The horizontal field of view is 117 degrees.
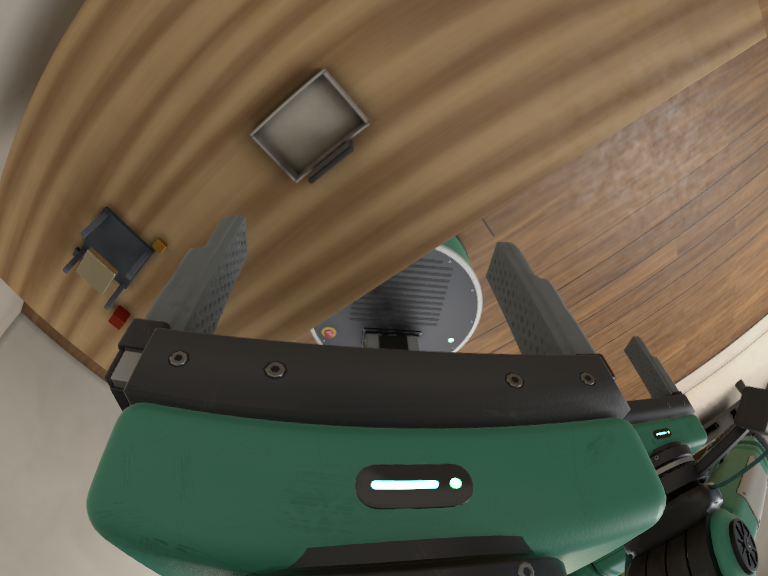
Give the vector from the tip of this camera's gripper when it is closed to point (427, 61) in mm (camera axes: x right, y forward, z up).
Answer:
(46, 148, 197)

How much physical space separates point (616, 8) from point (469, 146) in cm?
23.7

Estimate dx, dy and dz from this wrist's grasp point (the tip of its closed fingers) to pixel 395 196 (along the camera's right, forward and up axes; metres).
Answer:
(0.017, 0.233, 0.080)

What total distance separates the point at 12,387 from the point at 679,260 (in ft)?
11.39

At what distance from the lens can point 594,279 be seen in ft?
4.90

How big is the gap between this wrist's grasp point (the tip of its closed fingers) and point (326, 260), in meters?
0.28

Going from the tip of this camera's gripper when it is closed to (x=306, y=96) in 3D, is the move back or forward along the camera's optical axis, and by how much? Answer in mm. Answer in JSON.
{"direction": "forward", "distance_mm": 161}

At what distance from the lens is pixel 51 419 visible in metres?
1.36

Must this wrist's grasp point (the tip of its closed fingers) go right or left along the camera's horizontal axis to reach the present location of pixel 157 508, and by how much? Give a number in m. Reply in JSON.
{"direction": "left", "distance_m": 0.029}

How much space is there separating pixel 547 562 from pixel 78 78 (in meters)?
0.52

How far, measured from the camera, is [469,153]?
37.0cm

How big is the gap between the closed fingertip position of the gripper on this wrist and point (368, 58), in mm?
245

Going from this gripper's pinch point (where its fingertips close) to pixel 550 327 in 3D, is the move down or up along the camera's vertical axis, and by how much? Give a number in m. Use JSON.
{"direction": "down", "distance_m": 0.031}

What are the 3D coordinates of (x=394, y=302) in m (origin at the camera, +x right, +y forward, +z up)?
(0.033, 1.169, -0.045)

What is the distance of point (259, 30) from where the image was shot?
0.930 feet

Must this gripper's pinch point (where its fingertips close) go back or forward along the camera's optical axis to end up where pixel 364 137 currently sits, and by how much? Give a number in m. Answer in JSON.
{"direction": "forward", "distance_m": 0.193}

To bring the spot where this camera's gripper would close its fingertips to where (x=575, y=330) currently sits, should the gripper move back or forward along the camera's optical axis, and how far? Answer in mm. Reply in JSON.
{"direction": "back", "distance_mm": 48}

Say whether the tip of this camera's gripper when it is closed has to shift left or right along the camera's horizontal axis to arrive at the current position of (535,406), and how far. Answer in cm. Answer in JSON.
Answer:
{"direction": "right", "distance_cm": 3.7}

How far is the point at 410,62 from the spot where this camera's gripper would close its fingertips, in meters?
0.25

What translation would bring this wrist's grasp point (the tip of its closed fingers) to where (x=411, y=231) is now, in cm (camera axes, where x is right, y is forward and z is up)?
(3.6, 26.0, 4.6)
